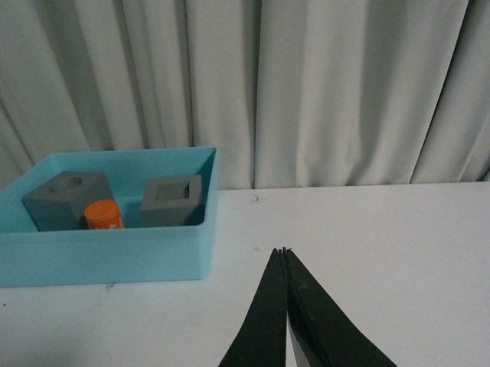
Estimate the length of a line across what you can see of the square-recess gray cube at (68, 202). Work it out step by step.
Real span ≈ 12.9 cm
Endpoints: (35, 222), (107, 181)
Span in pixels = √((107 - 35)² + (222 - 181)²) = 83 px
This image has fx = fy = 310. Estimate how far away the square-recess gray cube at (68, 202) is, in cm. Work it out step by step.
Depth = focal length · real span / span in pixels = 310 · 12.9 / 83 = 48.2 cm
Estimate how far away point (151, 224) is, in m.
0.446
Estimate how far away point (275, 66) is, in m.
0.477
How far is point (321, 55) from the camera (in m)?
0.479
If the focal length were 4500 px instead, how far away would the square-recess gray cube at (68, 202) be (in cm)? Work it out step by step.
Depth = focal length · real span / span in pixels = 4500 · 12.9 / 83 = 699.4 cm
